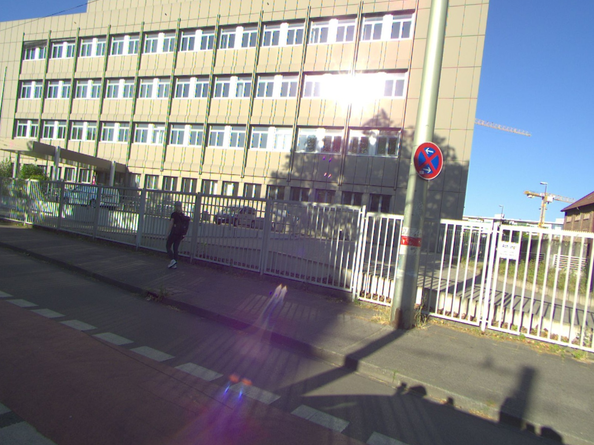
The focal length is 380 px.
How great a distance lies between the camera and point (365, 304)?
25.6 ft

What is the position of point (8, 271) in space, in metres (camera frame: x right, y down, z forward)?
(-6.00, 0.99, 7.84)

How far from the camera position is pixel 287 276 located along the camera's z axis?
920 centimetres

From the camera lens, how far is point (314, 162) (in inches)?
1302

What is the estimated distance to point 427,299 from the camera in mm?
7737

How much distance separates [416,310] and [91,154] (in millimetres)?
44282

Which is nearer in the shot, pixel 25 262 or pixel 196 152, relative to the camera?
pixel 25 262

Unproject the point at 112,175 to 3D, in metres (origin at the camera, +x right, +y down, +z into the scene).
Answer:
(-18.74, -4.56, 38.43)

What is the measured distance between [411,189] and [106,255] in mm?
24338

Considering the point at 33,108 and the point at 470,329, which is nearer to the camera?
the point at 470,329

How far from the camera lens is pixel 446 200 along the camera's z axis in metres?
29.0

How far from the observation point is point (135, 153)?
40155 millimetres

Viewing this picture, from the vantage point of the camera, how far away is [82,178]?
141 feet

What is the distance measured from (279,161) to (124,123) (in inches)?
750

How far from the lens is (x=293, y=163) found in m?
33.7

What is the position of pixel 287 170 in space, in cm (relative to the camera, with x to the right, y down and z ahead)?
(-82, -443, 3369)

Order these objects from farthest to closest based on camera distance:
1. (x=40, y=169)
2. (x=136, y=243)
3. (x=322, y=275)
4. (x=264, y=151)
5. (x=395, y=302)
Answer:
(x=40, y=169) → (x=264, y=151) → (x=136, y=243) → (x=322, y=275) → (x=395, y=302)

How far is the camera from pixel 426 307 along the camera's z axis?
7598 mm

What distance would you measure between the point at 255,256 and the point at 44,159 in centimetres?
3586

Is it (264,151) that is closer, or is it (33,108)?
(264,151)

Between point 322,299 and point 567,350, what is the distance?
4.32 meters

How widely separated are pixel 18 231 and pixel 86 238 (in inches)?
120

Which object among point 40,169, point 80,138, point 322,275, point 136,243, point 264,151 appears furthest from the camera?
point 80,138
